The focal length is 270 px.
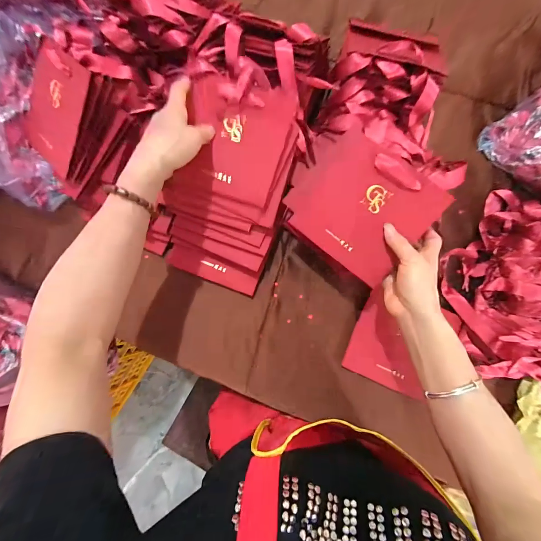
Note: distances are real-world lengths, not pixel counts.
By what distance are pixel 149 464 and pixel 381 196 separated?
0.973 metres

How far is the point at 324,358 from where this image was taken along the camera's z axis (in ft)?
1.309

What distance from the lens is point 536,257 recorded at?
1.192 feet

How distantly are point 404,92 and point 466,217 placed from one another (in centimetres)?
22.3

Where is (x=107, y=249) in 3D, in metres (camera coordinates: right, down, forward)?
(-0.151, -0.020, 0.248)

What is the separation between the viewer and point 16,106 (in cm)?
39.6

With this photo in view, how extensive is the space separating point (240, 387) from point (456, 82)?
63.6 cm

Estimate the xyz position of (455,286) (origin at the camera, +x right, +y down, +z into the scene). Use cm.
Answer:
(29.4, 2.5, 42.6)

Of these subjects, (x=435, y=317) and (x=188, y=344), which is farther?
(x=188, y=344)

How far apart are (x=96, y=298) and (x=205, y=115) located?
0.843 feet

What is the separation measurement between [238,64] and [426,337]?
1.315 ft

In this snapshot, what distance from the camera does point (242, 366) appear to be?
39.5 cm

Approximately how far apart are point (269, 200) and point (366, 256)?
147 mm

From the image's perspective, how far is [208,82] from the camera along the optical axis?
0.341m

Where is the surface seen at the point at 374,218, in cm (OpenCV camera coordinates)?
(12.9, -6.5, 33.3)

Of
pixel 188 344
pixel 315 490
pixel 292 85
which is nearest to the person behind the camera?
pixel 315 490

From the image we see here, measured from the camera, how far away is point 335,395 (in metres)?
0.384

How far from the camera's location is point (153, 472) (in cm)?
81.0

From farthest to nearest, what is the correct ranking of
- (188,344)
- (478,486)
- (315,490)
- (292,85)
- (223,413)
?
(223,413) → (188,344) → (292,85) → (478,486) → (315,490)

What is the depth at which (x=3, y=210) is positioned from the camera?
1.805 feet

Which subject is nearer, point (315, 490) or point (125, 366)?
point (315, 490)

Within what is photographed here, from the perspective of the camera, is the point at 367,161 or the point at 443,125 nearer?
the point at 367,161

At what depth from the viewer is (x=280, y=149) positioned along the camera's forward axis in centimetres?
35.1
